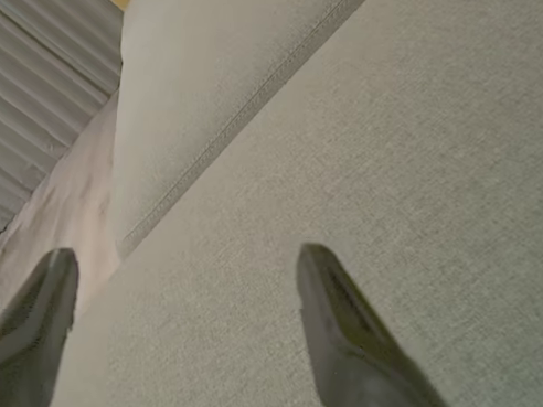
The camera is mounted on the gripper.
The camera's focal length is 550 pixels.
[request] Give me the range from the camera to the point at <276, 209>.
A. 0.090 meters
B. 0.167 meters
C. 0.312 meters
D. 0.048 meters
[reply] C
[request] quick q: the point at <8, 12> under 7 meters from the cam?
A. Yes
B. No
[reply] A
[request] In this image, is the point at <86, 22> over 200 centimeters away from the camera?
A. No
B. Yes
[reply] B
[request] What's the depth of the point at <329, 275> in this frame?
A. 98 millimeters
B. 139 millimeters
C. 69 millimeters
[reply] A
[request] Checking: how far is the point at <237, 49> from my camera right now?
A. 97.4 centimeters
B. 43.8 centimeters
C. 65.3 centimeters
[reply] C
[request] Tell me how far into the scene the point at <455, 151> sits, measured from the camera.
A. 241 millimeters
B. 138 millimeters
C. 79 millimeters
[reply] A
